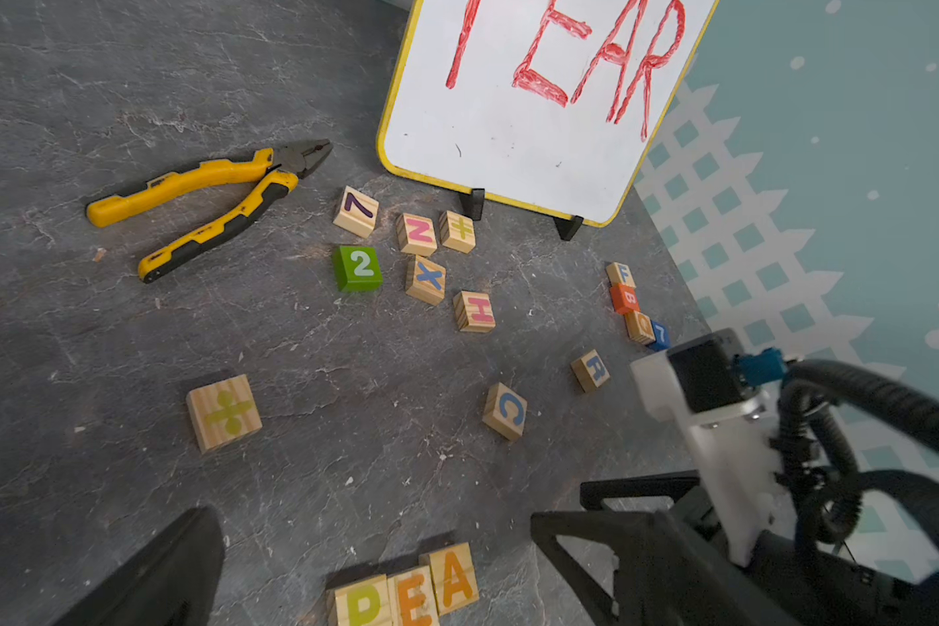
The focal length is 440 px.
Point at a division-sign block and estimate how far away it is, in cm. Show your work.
Position in the image: (223, 411)
Edge pixels: (214, 383), (232, 441)
Size in pixels = sqrt((232 - 214)**2 + (441 - 383)**2) = 61 px
Actual size ~ 3.0 cm
Distance = focal length * actual size / size in pixels = 440 * 3.0 / 61 = 21.6 cm
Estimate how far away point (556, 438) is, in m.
0.378
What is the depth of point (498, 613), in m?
0.282
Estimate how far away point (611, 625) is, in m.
0.227
